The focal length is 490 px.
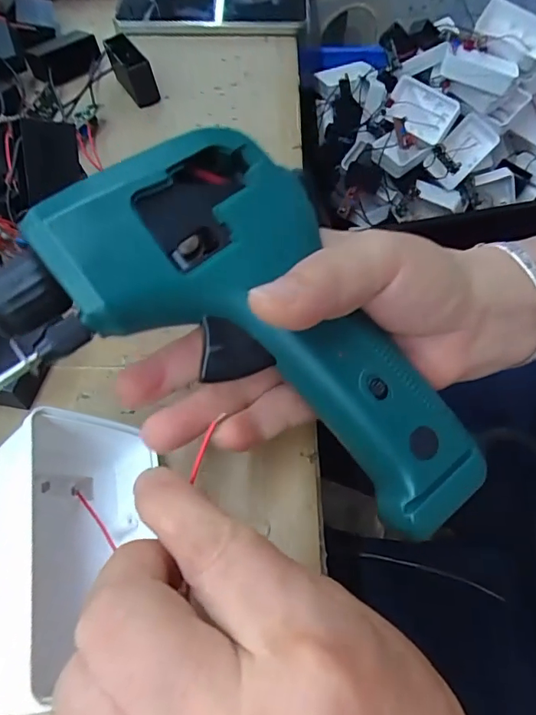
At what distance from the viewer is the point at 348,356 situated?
0.17 metres

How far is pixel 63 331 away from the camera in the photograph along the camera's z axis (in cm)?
15.9

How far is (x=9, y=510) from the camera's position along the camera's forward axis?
0.515ft

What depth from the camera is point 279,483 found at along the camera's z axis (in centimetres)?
21.0

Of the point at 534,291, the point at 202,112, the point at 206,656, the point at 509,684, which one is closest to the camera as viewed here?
the point at 206,656

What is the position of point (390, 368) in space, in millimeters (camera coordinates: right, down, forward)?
(44, 4, 178)

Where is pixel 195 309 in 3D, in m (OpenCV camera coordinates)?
(-0.025, -0.016, 0.167)

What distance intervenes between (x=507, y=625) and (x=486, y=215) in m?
0.54

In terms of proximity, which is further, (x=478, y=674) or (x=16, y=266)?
(x=478, y=674)

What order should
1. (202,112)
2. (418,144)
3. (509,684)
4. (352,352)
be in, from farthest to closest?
(418,144) → (202,112) → (509,684) → (352,352)

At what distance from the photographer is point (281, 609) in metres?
0.11

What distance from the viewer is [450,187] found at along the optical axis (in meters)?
0.68

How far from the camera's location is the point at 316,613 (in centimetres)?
10.7

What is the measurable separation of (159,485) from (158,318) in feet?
0.19

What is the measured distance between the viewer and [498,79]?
0.59 meters

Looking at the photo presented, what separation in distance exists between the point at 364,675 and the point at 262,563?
0.102ft

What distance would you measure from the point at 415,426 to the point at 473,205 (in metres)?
0.64

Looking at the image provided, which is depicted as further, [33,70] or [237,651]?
[33,70]

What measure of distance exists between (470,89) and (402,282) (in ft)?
1.94

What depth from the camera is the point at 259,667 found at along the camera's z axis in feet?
0.33

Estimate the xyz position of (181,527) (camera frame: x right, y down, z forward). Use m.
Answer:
(-0.023, 0.044, 0.129)

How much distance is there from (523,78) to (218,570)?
2.397 feet

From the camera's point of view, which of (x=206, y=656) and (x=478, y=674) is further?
(x=478, y=674)
